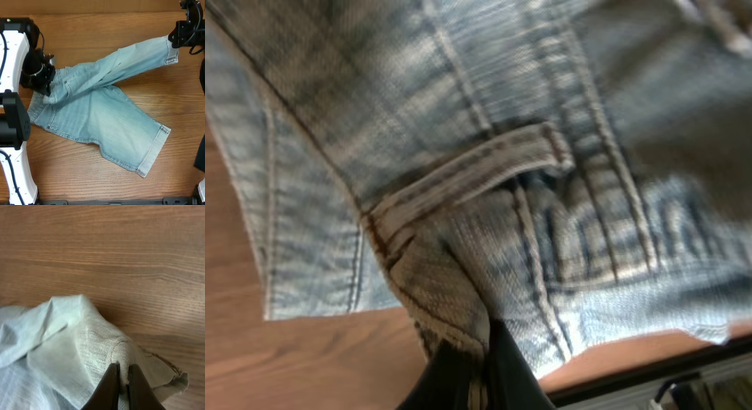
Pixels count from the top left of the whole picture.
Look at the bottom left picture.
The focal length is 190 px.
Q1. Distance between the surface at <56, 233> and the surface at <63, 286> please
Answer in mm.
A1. 116 millimetres

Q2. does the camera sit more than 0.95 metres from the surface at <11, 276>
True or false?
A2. false

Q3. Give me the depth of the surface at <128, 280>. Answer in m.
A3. 0.312 metres

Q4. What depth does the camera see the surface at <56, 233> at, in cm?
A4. 39.7 centimetres

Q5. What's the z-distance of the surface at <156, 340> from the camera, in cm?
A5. 28.2 centimetres

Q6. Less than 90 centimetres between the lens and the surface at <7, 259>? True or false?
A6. true

